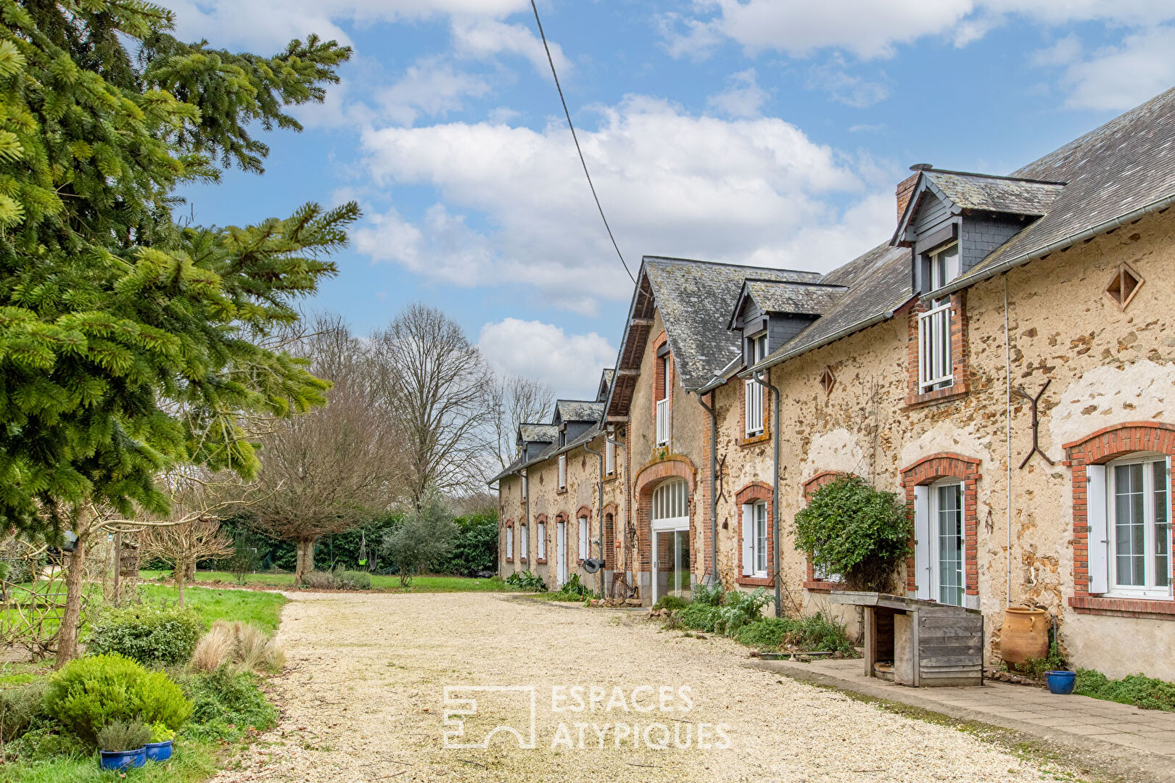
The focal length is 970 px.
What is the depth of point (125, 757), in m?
5.54
